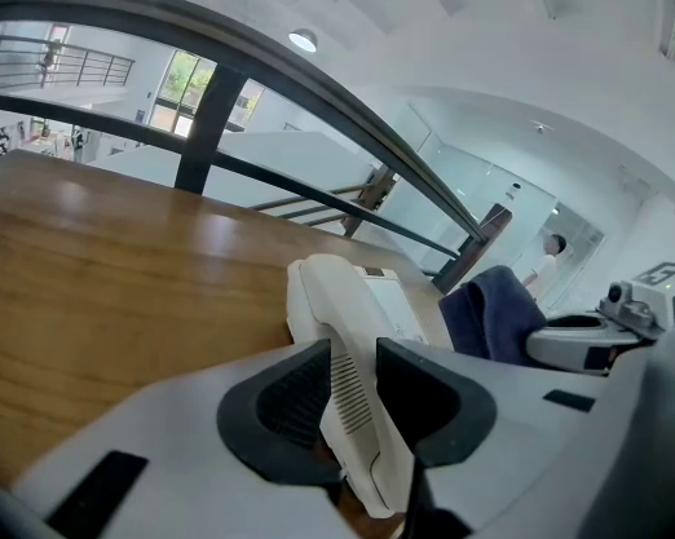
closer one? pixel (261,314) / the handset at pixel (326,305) the handset at pixel (326,305)
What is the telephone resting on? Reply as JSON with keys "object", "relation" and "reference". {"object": "telephone", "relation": "on", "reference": "wooden table"}
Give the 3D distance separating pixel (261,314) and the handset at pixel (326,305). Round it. 4 inches
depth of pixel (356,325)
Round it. 5 inches
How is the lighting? Bright, with reflections on the glossy surface
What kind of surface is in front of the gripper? A brown wooden tabletop
